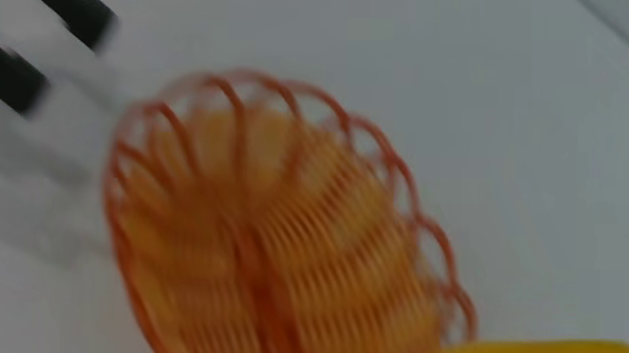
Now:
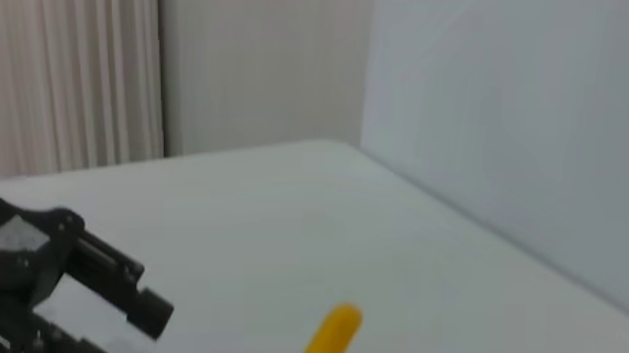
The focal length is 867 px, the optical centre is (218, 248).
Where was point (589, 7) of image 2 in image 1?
out of view
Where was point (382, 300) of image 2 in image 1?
[355, 2]
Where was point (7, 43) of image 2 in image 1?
out of view
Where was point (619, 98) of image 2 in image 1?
out of view
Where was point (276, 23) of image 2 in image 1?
out of view
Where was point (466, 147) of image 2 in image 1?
out of view
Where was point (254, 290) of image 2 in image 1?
out of view
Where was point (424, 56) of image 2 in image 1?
out of view
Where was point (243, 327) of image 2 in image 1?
[205, 27]
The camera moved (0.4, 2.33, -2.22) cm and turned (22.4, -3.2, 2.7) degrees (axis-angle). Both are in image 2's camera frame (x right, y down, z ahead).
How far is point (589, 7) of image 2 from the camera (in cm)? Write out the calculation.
Match in image 1: out of view, so can't triangulate
Depth by eye ≈ 53.0 cm
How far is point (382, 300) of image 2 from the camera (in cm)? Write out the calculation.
Match in image 1: (355, 2)
Lens distortion: small
Corrected for the turn = (355, 2) rotated by (-22.4, 3.2, -2.7) degrees = (397, 340)
Shift in y = 340 − 300 = 40 px
Pixels from centre = 340 − 248 = 92 px
Depth = (focal length × move down − pixels from centre × move ahead) ÷ shift = (867 × 2.33 − 92 × (-2.22)) ÷ 40 = (2020.11 − (-204.24)) ÷ 40 = 2224.35 ÷ 40 = 55.6 cm
